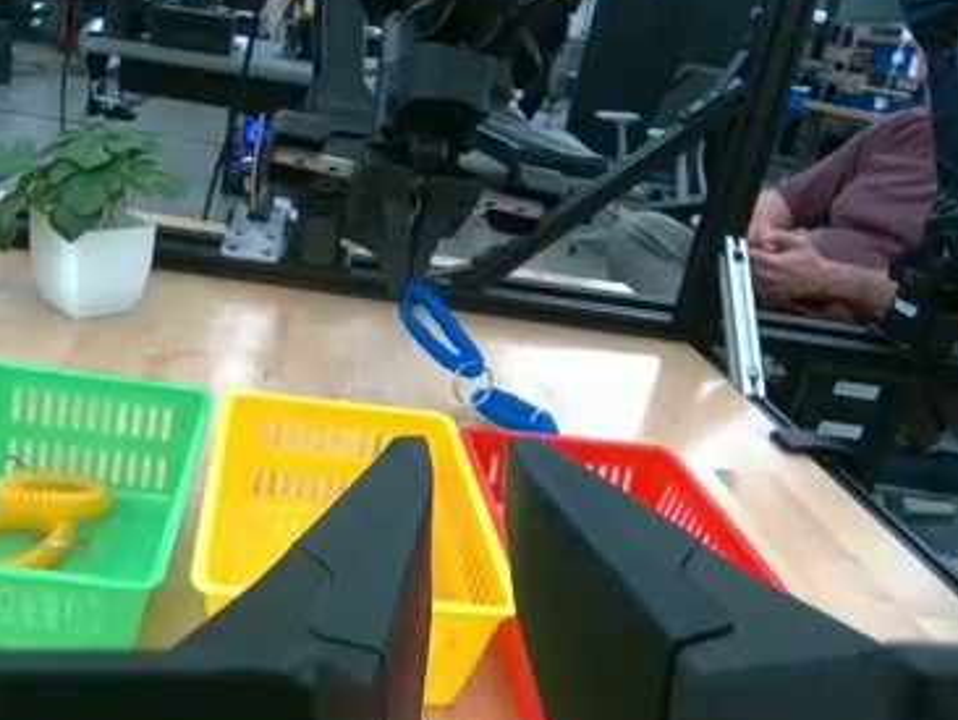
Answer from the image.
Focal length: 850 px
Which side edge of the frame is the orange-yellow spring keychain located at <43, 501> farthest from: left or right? right
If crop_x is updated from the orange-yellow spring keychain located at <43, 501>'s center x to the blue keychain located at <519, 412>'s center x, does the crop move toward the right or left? right
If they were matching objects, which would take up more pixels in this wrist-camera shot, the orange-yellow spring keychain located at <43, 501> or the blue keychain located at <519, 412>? the orange-yellow spring keychain
